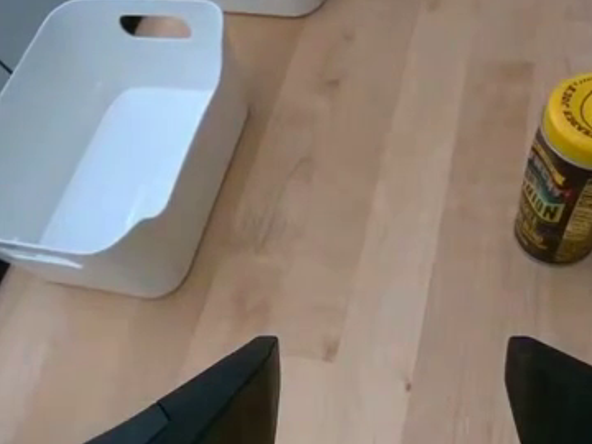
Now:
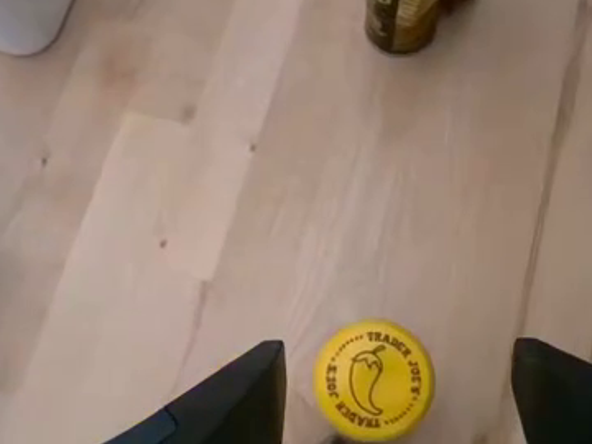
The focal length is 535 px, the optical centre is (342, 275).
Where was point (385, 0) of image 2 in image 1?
[553, 219]
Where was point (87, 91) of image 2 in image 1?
[220, 331]
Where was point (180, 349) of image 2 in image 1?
out of view
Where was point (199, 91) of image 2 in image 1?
[340, 322]
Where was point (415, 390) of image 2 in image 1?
out of view
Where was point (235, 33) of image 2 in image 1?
[373, 255]
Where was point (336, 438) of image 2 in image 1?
out of view
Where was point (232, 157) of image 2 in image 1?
[386, 398]
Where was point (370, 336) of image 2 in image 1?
out of view
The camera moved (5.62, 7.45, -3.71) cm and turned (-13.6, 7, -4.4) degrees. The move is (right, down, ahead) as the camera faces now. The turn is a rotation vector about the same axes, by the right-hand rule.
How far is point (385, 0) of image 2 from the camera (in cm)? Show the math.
Same point in image 1: (553, 219)
Lens distortion: small
Without the rotation = (553, 219) rotated by (13.6, -7, 4.4) degrees = (497, 104)
Parallax in x = 497 - 385 = 112 px
Pixels from centre = 497 - 342 = 155 px
Depth = (focal length × move right - pixels from centre × move ahead) / parallax = (535 × 5.62 - 155 × (-3.71)) / 112 = (3006.7 - (-575.05)) / 112 = 3581.75 / 112 = 32.0 cm
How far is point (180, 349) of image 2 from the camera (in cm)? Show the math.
Same point in image 1: out of view, so can't triangulate
Depth ≈ 32.4 cm
